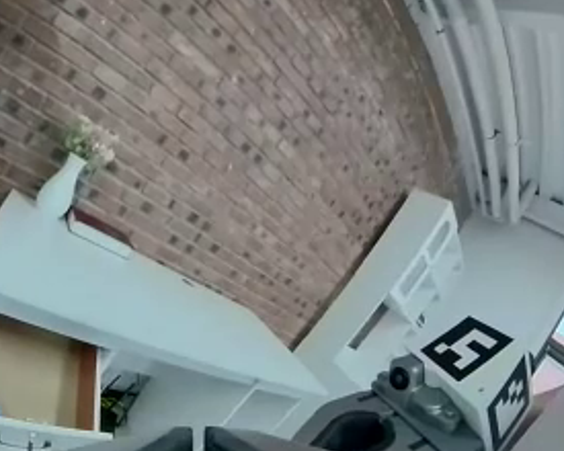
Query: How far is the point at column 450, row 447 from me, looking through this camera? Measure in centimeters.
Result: The depth is 16.3 cm.
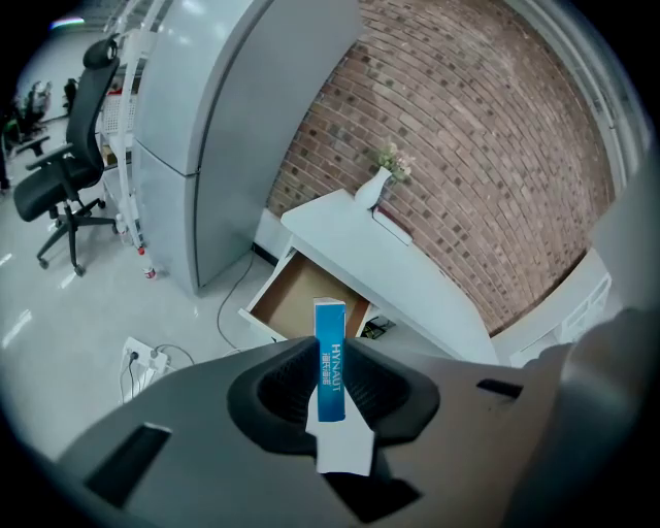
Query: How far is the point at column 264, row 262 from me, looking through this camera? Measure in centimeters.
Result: The depth is 119.5 cm.
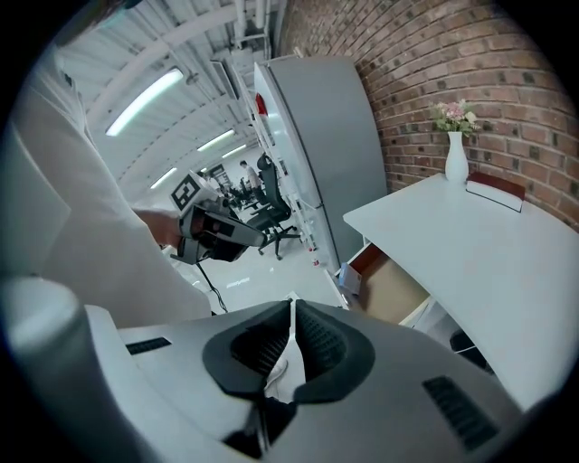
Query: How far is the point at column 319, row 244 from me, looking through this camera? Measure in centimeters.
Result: The depth is 127.4 cm.
